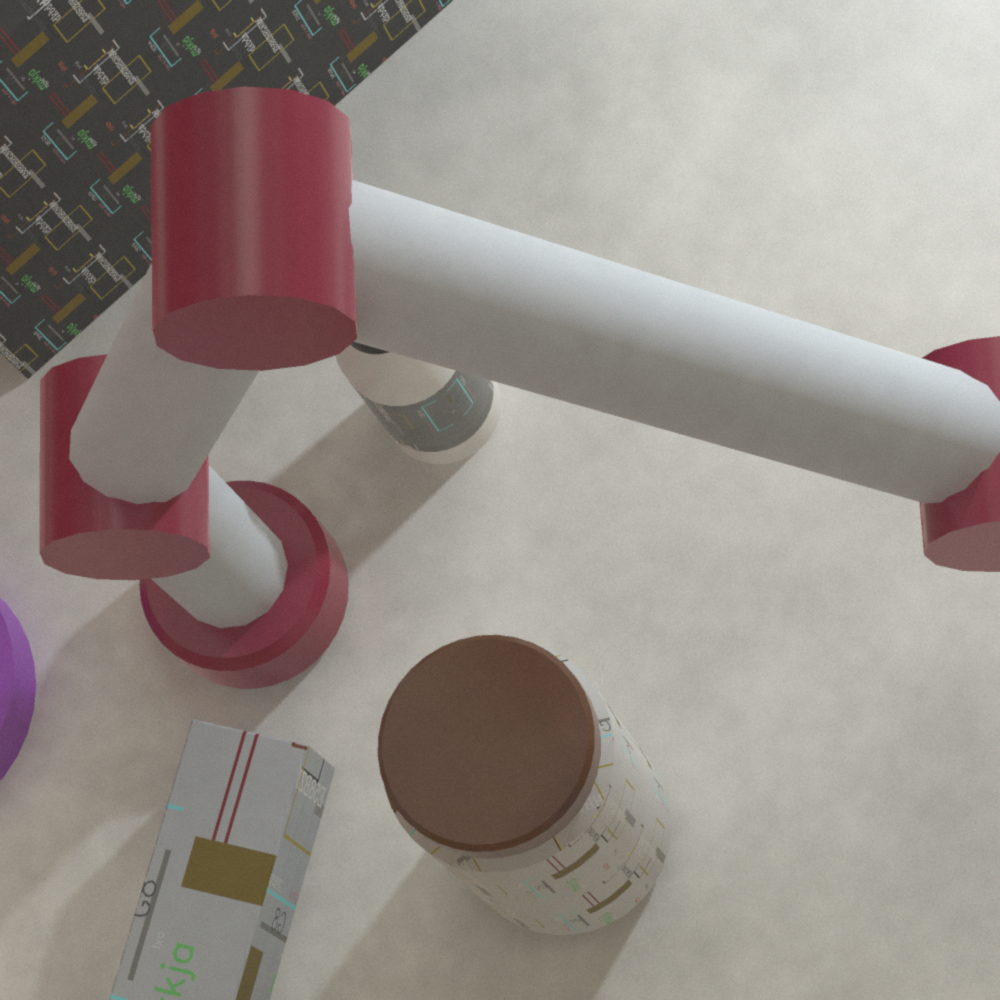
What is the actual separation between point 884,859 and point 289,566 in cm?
24.3

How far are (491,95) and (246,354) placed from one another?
395 mm

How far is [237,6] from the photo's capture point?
116.6cm

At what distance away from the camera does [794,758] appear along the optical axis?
1145 mm

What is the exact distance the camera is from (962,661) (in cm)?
114.3

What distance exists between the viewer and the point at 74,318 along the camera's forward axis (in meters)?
1.25

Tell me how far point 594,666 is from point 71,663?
20.5cm

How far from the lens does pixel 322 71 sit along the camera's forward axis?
124.0 cm

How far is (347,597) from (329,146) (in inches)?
14.00

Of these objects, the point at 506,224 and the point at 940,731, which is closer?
the point at 940,731

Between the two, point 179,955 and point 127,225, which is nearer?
point 179,955

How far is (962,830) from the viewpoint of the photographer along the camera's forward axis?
112.4cm

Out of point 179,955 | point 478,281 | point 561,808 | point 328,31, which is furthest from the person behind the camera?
point 328,31

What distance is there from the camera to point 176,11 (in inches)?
44.93

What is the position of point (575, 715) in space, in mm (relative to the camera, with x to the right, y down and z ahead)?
(24, 69, 1017)

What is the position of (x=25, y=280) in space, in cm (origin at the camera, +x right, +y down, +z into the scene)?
(-18.1, -8.4, 120.3)

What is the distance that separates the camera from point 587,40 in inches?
49.25

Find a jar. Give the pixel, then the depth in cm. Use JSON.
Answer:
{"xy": [524, 784], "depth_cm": 101.4}
